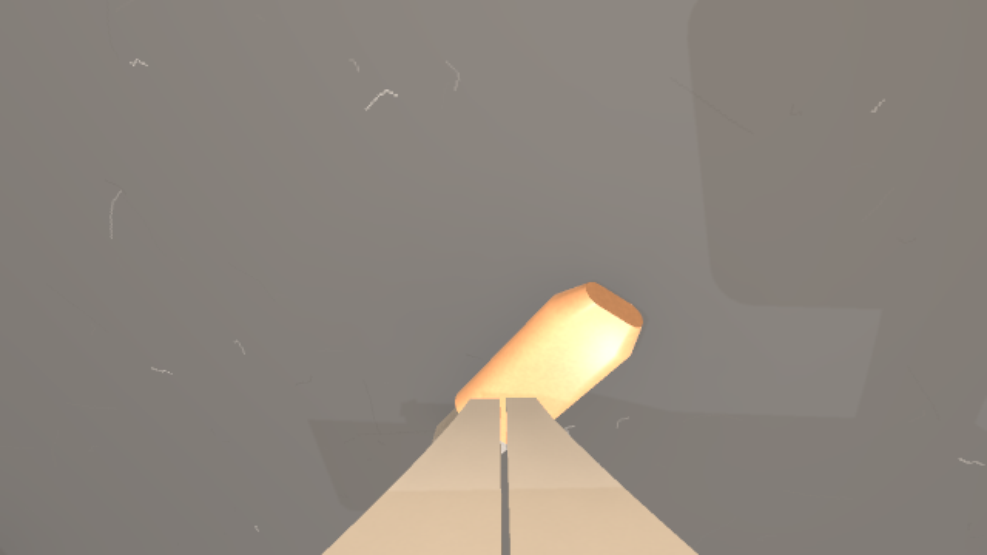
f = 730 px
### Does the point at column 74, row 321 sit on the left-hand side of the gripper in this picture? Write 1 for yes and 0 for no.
1

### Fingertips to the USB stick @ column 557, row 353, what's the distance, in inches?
Estimated at 0.6 in.

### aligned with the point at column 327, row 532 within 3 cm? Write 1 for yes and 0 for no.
0

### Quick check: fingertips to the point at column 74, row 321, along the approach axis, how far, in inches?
1.0 in.

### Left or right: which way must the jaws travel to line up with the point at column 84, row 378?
Easy: left.

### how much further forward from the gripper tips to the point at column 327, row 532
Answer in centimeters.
Estimated 3.6 cm.

